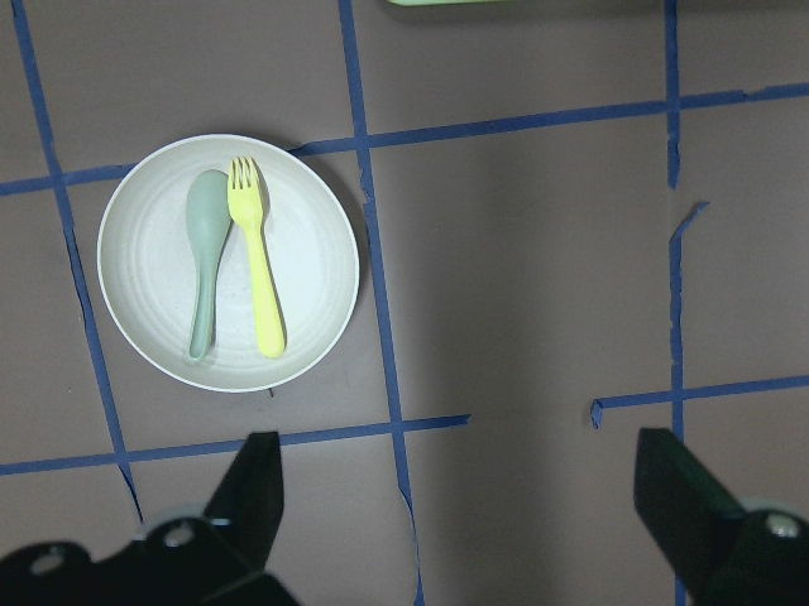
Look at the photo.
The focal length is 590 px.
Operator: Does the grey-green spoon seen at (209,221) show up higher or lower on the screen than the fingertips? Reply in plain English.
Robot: In the photo, the grey-green spoon seen at (209,221) appears higher than the fingertips.
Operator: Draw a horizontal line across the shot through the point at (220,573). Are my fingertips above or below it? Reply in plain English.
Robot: In the shot, the fingertips are above the point at (220,573).
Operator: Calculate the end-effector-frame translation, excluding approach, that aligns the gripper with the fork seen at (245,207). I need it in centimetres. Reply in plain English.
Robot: About 14.7 cm left and 4.8 cm up.
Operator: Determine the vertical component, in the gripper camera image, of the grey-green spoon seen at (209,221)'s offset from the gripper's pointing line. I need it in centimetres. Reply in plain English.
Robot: 3.8 cm up relative to the gripper axis.
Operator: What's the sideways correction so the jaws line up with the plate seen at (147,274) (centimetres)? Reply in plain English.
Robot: Roughly 23.2 cm left.
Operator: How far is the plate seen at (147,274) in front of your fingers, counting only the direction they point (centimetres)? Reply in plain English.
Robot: Still 31.3 cm.
